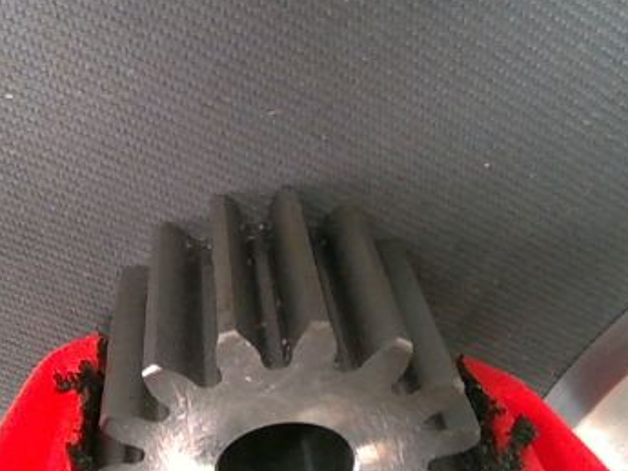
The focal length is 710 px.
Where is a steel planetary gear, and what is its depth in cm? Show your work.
Location: (284, 410)
Edges: (100, 460), (428, 315)
Size in the image = √((428 − 100)² + (460 − 315)²) = 359 px
Actual size ≈ 4.0 cm
Distance = focal length × actual size ÷ size in the image = 710 × 4.0 ÷ 359 = 7.9 cm
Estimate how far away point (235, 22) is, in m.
0.075
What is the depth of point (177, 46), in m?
0.076
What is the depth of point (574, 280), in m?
0.095
